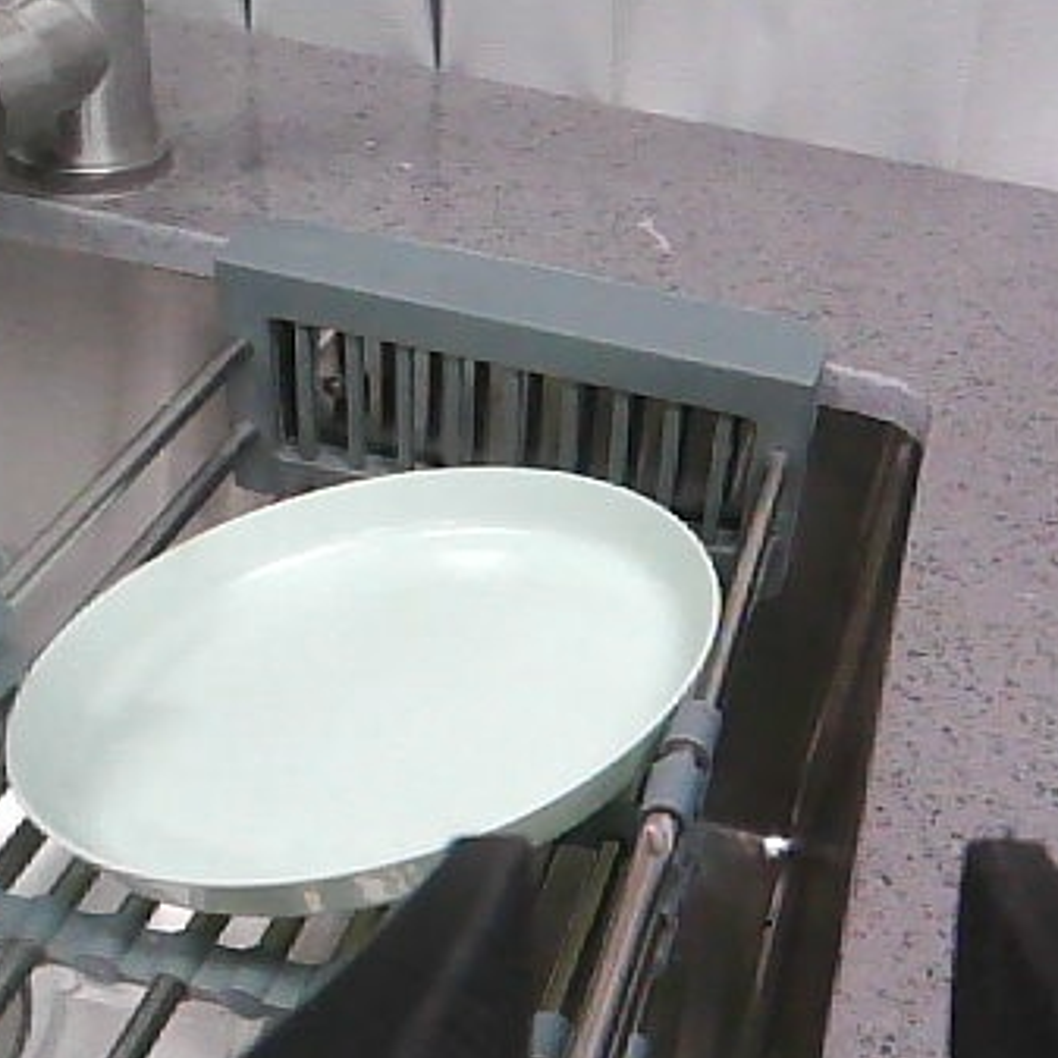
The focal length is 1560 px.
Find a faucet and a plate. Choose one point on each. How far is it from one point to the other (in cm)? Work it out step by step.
Faucet: pixel (26, 70), depth ≈ 46.5 cm
Plate: pixel (375, 673), depth ≈ 43.1 cm
Gap across the image ≈ 20.8 cm
Depth gap = 46.5 − 43.1 = 3.4 cm
Total distance = √(gap across the image² + depth gap²) = √(20.8² + 3.4²) = 21.1 cm
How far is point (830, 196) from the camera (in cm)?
59.5
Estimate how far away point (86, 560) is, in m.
0.453
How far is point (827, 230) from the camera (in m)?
0.572
